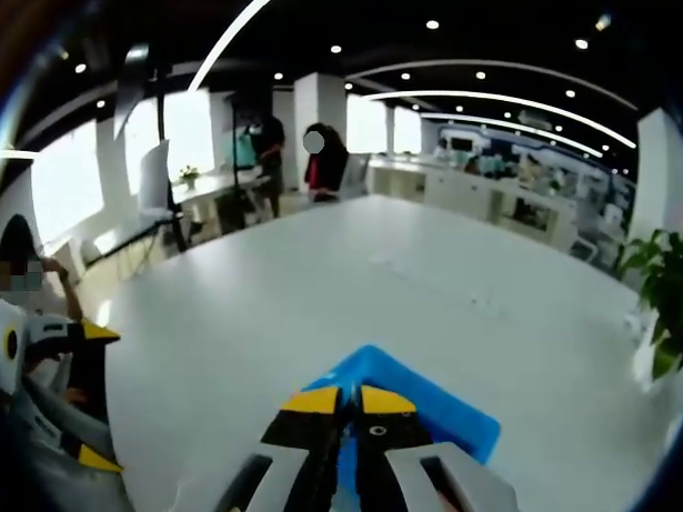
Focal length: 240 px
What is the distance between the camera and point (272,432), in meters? 0.058m
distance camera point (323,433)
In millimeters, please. 60mm
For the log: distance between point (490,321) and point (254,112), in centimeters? 176.5cm
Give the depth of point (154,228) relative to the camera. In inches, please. 21.2in
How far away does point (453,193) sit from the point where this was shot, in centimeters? 225.4cm
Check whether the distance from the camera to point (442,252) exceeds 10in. Yes
